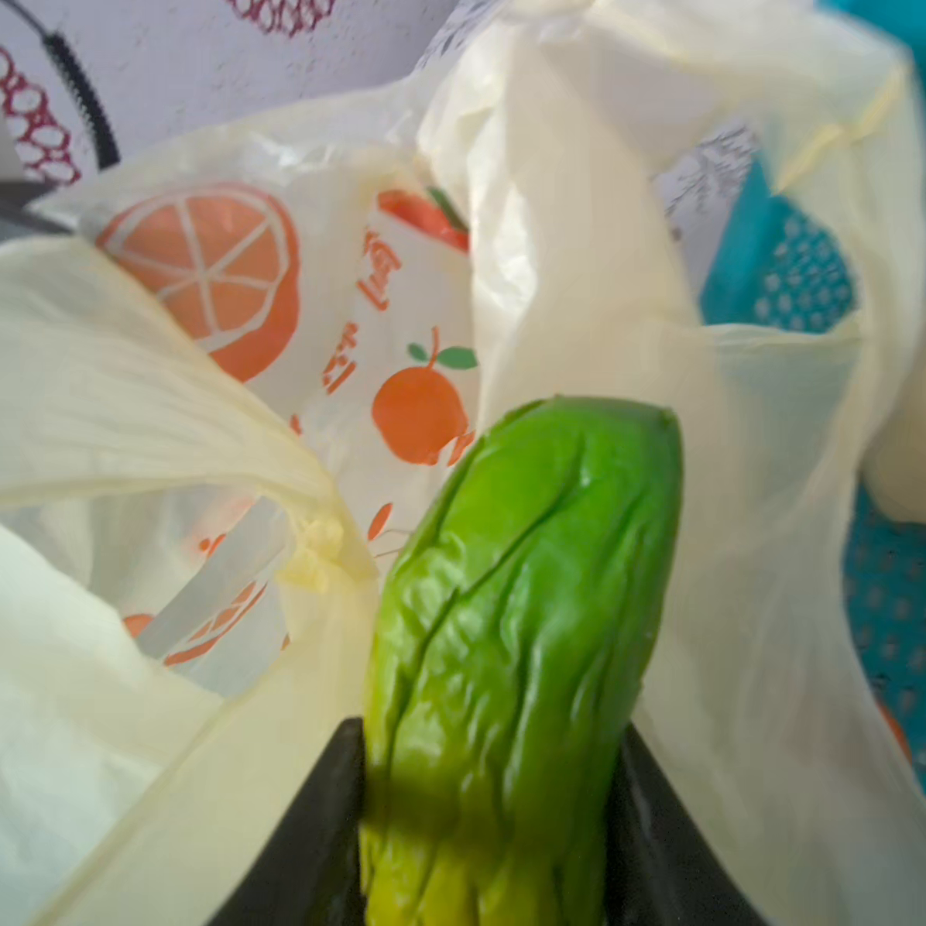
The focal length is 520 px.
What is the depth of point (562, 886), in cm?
6.9
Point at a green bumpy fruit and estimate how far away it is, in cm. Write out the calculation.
Position in the image: (524, 591)
Edge pixels: (374, 640), (638, 692)
Size in pixels = √((638 - 374)² + (692 - 640)²) = 269 px
Actual size ≈ 3.9 cm
Distance from the camera = focal length · actual size / size in pixels = 520 · 3.9 / 269 = 7.5 cm
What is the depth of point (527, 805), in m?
0.069
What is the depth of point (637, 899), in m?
0.068
